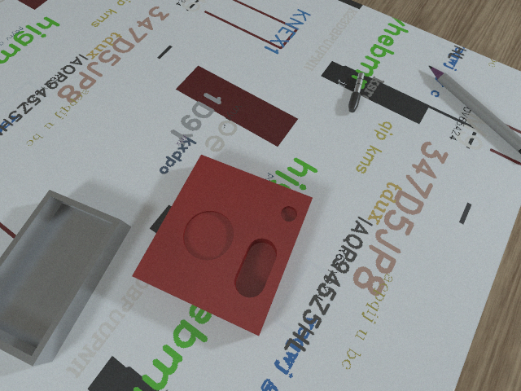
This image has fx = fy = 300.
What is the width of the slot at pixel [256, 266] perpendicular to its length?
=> 0.024 m.
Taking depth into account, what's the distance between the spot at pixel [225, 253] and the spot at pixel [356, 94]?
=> 0.210 m.
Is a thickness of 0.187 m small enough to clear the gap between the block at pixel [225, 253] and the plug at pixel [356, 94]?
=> No.
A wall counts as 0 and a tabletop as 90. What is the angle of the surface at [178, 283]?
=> 90 degrees.
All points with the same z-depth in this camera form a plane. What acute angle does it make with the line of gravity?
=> 68 degrees.
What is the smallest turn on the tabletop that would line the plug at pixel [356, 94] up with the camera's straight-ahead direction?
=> 18 degrees.
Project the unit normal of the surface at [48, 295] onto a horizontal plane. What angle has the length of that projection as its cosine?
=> 90 degrees.
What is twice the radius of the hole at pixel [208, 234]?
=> 0.041 m.
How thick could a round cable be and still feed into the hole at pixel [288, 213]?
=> 0.014 m.
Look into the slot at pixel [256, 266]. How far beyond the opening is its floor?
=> 0.015 m.
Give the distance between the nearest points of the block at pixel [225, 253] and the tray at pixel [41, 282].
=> 0.031 m.
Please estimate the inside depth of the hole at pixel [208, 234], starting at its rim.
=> 0.003 m.
